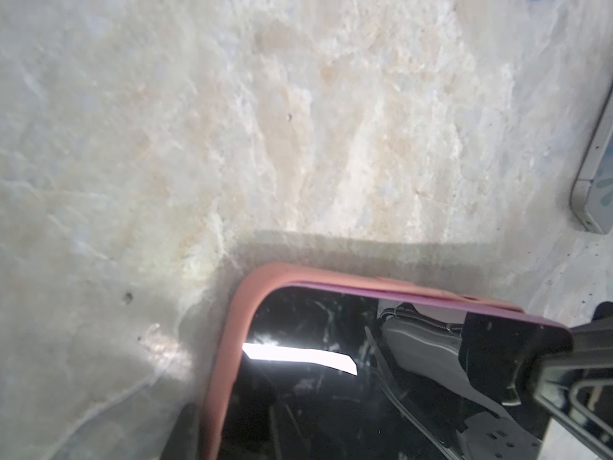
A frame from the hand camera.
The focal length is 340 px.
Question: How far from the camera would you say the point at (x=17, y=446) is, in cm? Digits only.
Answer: 6.3

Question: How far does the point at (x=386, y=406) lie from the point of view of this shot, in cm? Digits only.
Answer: 12.4

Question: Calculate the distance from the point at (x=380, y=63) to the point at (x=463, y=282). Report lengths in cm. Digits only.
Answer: 11.3

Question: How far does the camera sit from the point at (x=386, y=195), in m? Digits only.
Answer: 0.131

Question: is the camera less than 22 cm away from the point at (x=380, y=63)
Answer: yes

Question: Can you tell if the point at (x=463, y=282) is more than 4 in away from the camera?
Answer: yes

